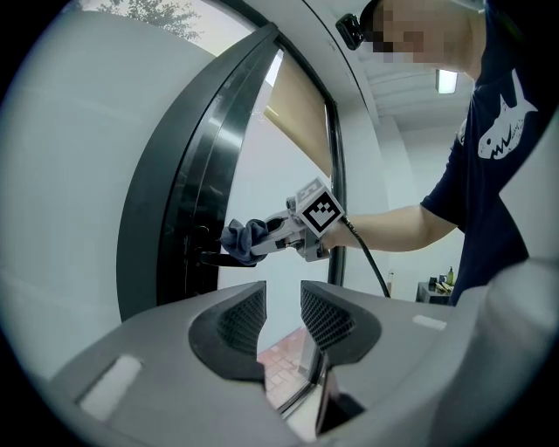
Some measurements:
sensor-to-point at x=283, y=135 distance (millimeters): 462
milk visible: N
closer one (the point at x=358, y=209, the point at x=401, y=186): point at x=358, y=209
